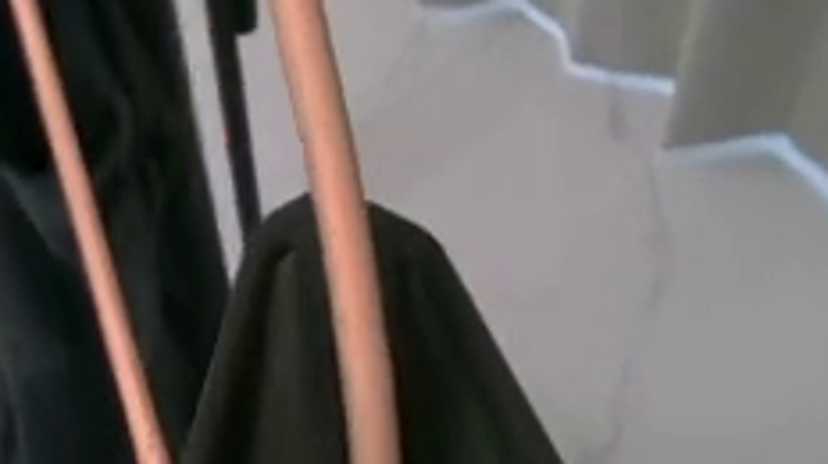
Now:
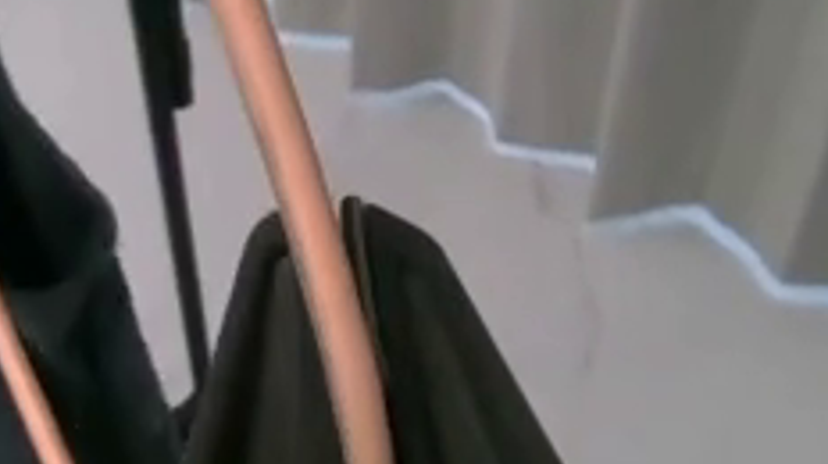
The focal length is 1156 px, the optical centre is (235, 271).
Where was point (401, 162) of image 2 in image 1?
[468, 81]
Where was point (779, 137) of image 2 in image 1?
out of view
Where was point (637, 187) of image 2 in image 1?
[716, 117]
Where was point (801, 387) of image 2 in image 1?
out of view
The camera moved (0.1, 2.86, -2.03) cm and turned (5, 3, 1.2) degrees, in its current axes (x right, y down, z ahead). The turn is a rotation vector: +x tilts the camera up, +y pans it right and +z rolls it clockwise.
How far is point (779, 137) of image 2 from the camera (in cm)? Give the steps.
Match in image 1: out of view, so can't triangulate
Depth by eye ≈ 131.6 cm
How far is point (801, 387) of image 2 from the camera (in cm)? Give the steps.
Match in image 1: out of view, so can't triangulate
Depth by eye ≈ 129.9 cm
